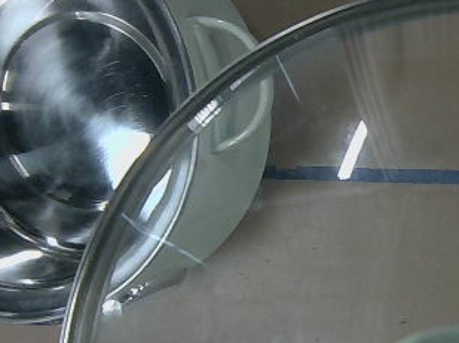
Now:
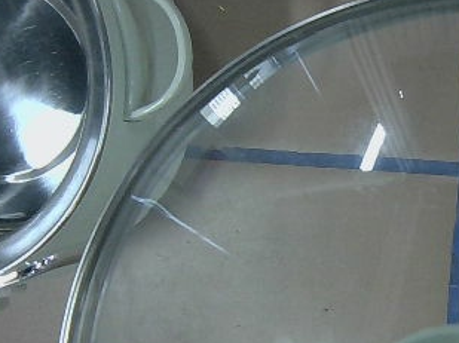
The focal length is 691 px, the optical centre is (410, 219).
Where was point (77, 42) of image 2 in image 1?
[160, 74]
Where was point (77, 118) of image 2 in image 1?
hidden
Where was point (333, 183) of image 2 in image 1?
[408, 196]
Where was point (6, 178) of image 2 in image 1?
[98, 207]
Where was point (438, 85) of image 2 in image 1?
out of view
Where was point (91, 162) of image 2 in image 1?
[182, 194]
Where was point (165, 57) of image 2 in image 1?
hidden
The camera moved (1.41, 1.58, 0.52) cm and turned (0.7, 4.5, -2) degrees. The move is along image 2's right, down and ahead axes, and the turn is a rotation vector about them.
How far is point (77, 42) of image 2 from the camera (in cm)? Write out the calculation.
In image 1: (160, 74)
Lens distortion: small
Without the rotation = (160, 74) rotated by (-0.7, -4.5, 2) degrees = (103, 68)
Disparity in x = 103 - 77 = 26 px
Pixels from centre = 103 - 410 = -307 px
Depth = (focal length * move right - pixels from centre * move ahead) / disparity = (691 * 1.41 - (-307) * 0.52) / 26 = (974.31 - (-159.64)) / 26 = 1133.95 / 26 = 43.6 cm
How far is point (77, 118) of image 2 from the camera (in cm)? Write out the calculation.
In image 1: hidden, so can't triangulate
Estimated depth: about 44.6 cm
